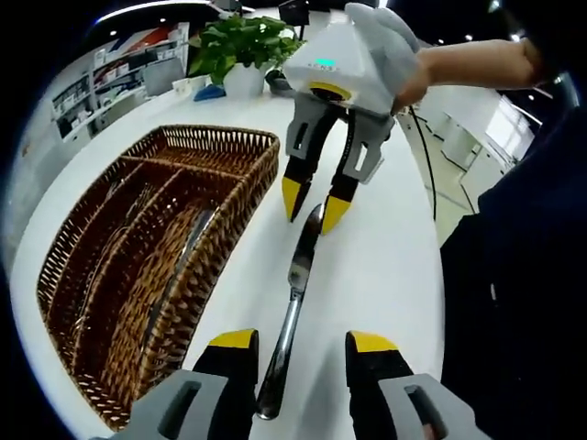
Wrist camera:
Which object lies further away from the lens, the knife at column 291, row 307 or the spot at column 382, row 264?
the spot at column 382, row 264

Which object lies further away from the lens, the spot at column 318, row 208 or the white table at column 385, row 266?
the spot at column 318, row 208

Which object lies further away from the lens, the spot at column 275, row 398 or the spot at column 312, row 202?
the spot at column 312, row 202

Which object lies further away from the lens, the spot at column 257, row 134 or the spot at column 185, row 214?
the spot at column 257, row 134

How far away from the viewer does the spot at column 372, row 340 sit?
3.5 inches

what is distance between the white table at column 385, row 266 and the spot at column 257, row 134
8.9 inches

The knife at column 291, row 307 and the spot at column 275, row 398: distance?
3.0 inches

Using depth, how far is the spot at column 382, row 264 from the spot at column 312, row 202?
4.3 inches

